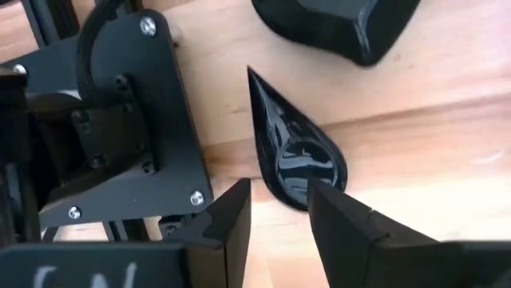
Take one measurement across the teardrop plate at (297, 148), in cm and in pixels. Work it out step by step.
True size ≈ 4.1 cm
Opposite edges: (260, 165), (307, 117)
Size in pixels = √((307 - 260)² + (165 - 117)²) = 67 px
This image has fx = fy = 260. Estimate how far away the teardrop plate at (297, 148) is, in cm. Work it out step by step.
Distance from the camera = focal length · true size / size in pixels = 260 · 4.1 / 67 = 15.9 cm
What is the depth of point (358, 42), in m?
0.123
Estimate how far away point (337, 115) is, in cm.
15.7
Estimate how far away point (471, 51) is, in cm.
13.4
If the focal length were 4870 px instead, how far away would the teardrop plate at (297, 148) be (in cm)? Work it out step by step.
Distance from the camera = focal length · true size / size in pixels = 4870 · 4.1 / 67 = 298.0 cm
